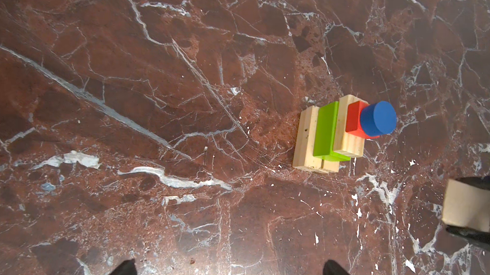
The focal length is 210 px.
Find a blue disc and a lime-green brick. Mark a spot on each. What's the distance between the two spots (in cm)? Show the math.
Blue disc: at (378, 115), depth ~ 19.8 cm
Lime-green brick: at (328, 111), depth ~ 25.0 cm
Offset across the image ~ 2.7 cm
Depth offset = 25.0 - 19.8 = 5.2 cm
Straight-line distance = sqrt(offset across the image**2 + depth offset**2) = sqrt(2.7**2 + 5.2**2) = 5.9 cm
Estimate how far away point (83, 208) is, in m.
0.209
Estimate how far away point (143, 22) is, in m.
0.239
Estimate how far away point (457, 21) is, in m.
0.427
